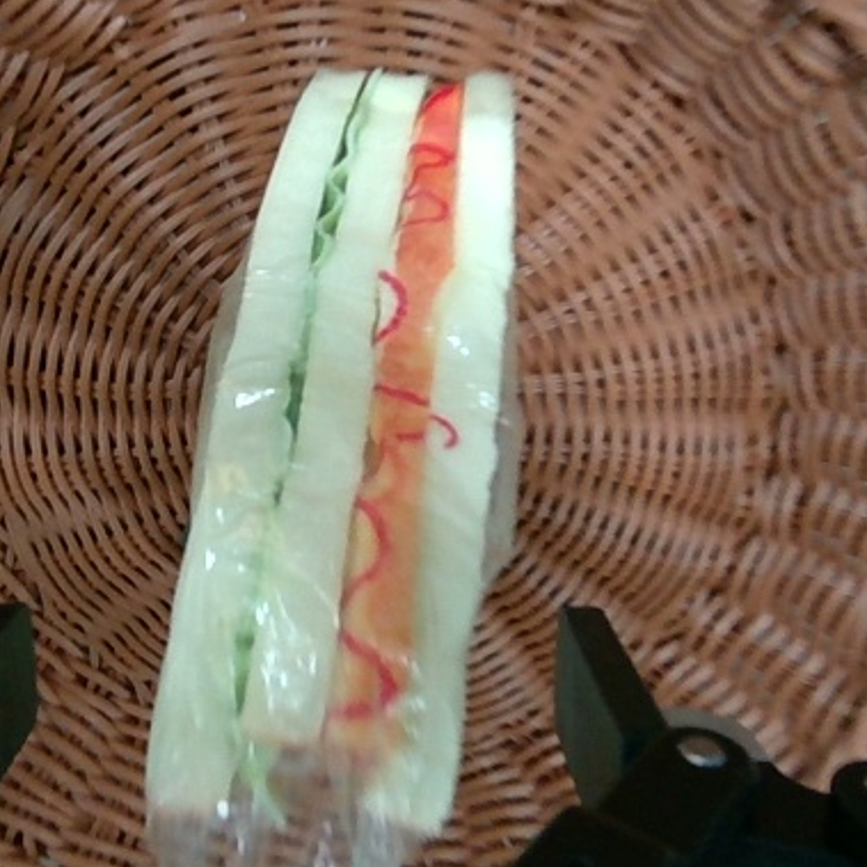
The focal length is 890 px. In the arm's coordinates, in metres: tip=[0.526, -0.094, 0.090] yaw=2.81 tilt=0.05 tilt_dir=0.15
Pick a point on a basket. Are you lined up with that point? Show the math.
Basket: pixel (12, 129)
Going straight down, the gripper lands at: (301, 620)
Offset right in the image: about -0.079 m
Offset up in the image: about 0.092 m
Image right, in the arm's axes = (cos(yaw), sin(yaw)) = (cos(2.81), sin(2.81)) = (-0.946, 0.326)
Image up, in the arm's axes = (-sin(yaw), cos(yaw)) = (-0.326, -0.946)
Move = offset right * image right + offset up * image up = -0.079 * (-0.946, 0.326) + 0.092 * (-0.326, -0.946) = (0.045, -0.113) m
Goal = tip + move = (0.526, -0.094) + (0.045, -0.113) = (0.571, -0.207) m
Distance to move = sqrt(0.045^2 + (-0.113)^2) = 0.122 m
Lined up (within 0.02 m)? 0.122 >= 0.02, so no
